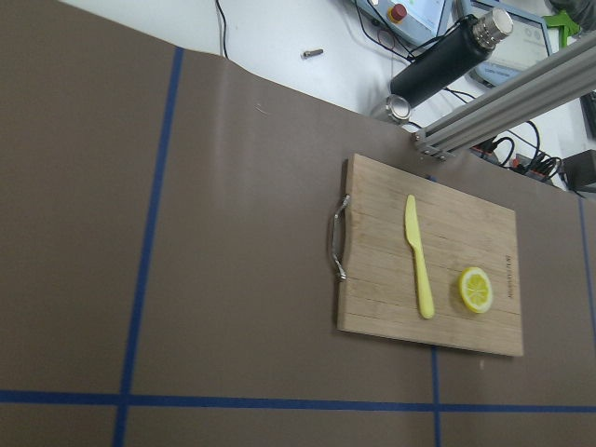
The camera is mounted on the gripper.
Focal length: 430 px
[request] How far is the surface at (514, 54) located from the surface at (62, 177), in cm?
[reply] 100.5
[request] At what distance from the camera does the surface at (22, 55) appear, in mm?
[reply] 444
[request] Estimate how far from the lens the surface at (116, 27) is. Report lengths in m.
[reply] 0.498
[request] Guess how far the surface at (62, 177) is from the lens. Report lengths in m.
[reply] 0.437
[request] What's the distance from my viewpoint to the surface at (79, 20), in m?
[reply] 0.480
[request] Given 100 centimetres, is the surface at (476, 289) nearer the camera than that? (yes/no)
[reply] Yes.
